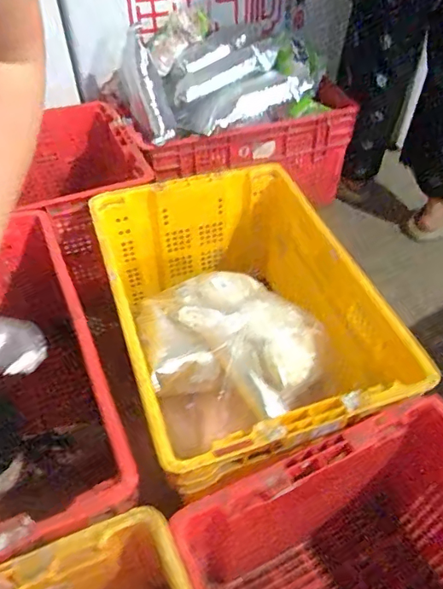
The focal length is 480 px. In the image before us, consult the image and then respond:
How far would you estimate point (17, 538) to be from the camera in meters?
0.507

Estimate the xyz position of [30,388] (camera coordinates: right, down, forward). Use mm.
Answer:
(-340, 169, 860)

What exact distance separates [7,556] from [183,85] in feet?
3.351

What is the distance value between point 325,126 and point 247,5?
391 millimetres

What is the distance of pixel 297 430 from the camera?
1.911ft

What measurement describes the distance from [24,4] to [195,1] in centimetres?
109.8

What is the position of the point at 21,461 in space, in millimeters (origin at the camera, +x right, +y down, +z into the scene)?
(-336, 284, 809)

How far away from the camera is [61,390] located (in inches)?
34.34

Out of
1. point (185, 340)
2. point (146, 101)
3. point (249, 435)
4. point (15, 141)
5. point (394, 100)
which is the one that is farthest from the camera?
point (394, 100)

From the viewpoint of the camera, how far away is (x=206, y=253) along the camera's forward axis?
108.0 centimetres

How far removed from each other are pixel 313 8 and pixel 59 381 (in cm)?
121.4

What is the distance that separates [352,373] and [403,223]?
66.4 centimetres

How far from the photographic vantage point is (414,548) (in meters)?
0.724

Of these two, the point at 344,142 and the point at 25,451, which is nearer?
the point at 25,451

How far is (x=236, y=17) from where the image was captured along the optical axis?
1304 mm

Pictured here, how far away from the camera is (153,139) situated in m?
1.083

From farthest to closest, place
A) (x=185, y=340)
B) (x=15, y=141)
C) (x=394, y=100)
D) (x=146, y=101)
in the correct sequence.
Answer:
1. (x=394, y=100)
2. (x=146, y=101)
3. (x=185, y=340)
4. (x=15, y=141)

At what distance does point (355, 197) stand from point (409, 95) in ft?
1.062

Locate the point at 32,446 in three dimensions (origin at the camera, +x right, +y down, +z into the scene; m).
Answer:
(-0.325, 0.263, 0.825)

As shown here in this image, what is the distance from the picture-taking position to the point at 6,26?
1.067 feet

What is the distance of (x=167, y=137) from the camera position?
42.40 inches

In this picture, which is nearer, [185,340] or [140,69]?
[185,340]

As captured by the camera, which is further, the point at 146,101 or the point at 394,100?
the point at 394,100
